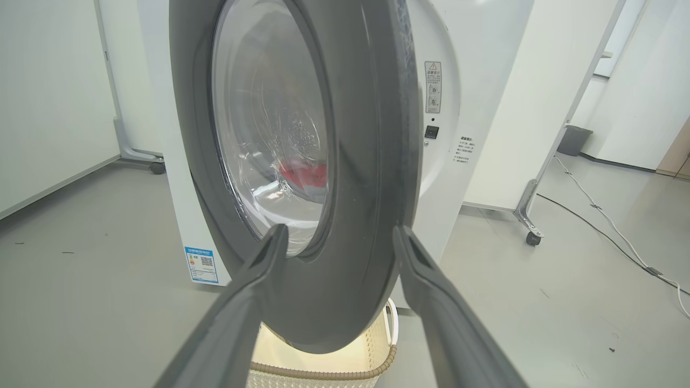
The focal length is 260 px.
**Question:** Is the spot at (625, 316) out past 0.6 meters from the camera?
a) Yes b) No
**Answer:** a

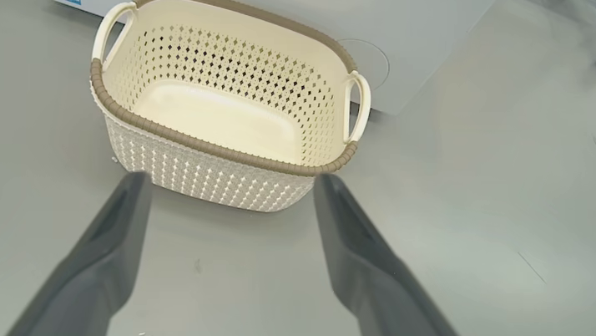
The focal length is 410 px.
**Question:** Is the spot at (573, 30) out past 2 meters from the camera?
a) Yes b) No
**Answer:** b

